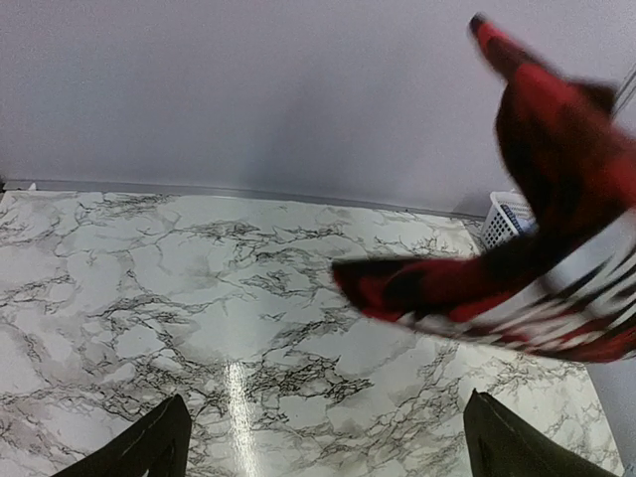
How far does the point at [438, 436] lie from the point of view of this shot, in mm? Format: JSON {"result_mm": 379}
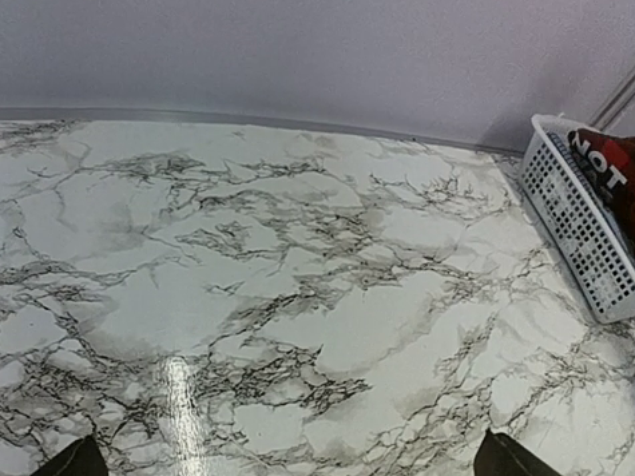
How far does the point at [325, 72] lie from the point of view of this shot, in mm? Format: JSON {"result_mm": 519}
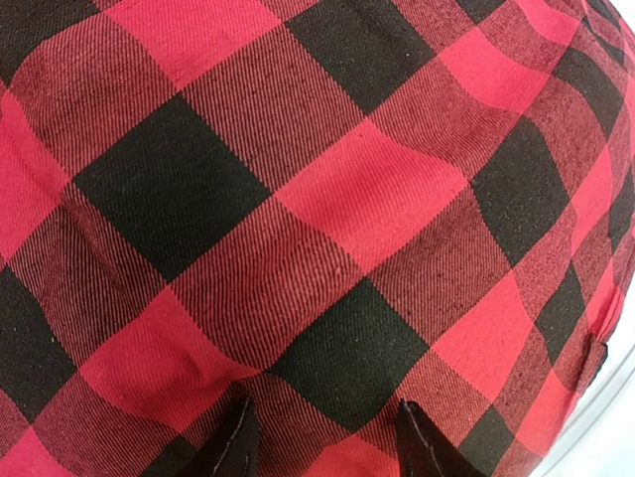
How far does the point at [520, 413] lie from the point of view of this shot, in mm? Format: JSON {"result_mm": 122}
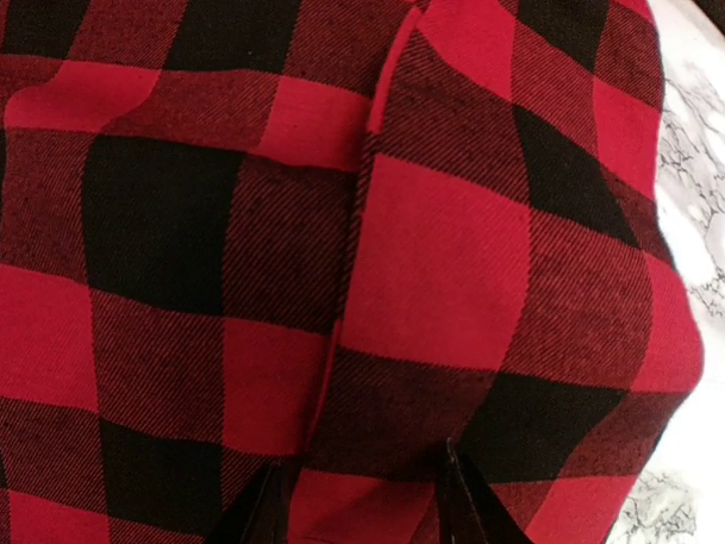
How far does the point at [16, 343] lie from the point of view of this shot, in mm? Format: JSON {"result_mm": 88}
